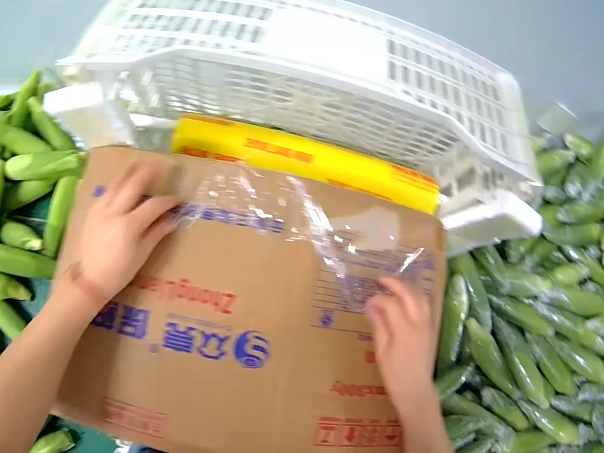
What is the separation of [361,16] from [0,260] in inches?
28.80

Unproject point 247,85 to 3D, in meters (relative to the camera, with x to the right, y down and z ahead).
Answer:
(-0.075, -0.209, 0.450)

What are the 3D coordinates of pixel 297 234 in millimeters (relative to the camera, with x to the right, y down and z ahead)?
(-5, 9, 376)

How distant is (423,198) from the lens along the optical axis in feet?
1.62

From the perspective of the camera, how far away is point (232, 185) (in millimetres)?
379

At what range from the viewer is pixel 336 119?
49.3cm

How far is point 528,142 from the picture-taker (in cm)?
31.5

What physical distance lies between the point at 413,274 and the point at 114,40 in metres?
0.44

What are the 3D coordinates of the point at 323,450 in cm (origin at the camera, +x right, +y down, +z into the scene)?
(3.4, 25.1, 31.0)

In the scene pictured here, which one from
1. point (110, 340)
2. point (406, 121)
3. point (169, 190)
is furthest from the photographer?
point (406, 121)

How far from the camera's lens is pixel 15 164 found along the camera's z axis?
0.49 meters

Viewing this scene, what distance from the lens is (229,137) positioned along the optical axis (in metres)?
0.46

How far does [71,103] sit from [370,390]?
1.510 feet

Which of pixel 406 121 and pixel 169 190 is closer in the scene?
pixel 169 190

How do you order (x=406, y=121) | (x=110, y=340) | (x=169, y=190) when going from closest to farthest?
(x=110, y=340), (x=169, y=190), (x=406, y=121)

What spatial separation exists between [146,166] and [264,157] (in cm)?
17.8

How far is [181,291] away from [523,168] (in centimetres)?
39.7

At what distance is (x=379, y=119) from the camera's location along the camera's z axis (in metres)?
0.46

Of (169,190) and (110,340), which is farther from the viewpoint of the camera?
(169,190)

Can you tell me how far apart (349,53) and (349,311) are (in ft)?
0.91

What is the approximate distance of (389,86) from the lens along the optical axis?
291 millimetres

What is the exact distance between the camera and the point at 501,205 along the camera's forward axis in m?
0.31
